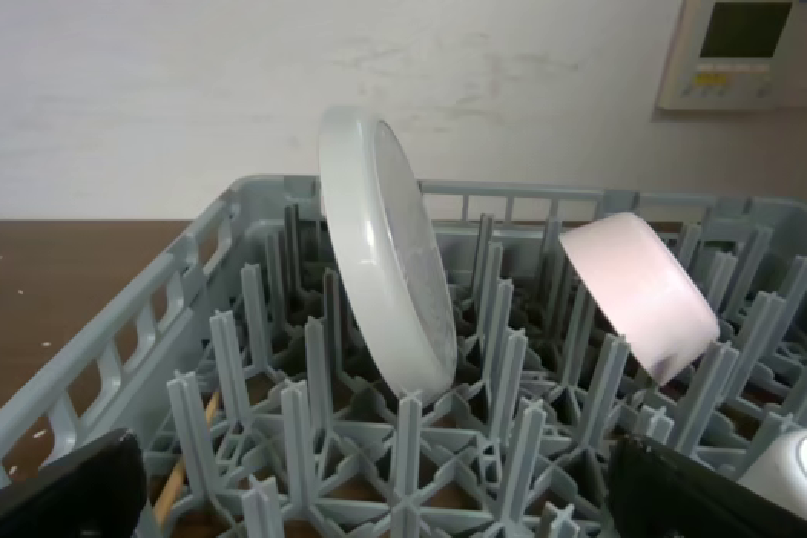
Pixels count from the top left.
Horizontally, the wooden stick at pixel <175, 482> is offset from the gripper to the left.
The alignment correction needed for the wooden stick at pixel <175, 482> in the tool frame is 4.2 in left and 5.3 in down.
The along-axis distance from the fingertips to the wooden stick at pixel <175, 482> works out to 4.7 in.
